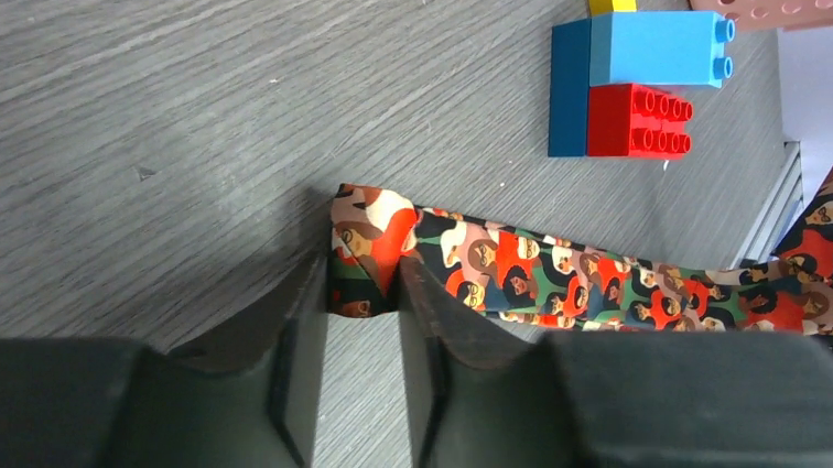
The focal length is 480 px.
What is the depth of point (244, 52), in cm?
13.6
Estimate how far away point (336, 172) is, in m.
0.16
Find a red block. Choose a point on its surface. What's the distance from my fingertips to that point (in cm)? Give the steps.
Where the fingertips would meet: at (358, 263), depth ~ 14.9 cm
Red block: at (636, 118), depth ~ 20.9 cm
Ahead = object depth - fingertip depth = 20.9 - 14.9 = 6.0 cm
Right of the fingertips ~ 12.1 cm
Down from the fingertips ~ -5.6 cm
Total distance = sqrt(ahead**2 + right**2 + down**2) = sqrt(6.0**2 + 12.1**2 + (-5.6)**2) = 14.6 cm
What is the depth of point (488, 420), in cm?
5.1
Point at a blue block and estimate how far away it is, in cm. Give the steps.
Pixel: (656, 49)
Edge pixels: (590, 47), (725, 49)
Span in the image = sqrt((725 - 590)**2 + (49 - 47)**2) = 135 px
True span ~ 6.0 cm
Depth = focal length * true span / span in the image = 480 * 6.0 / 135 = 21.3 cm
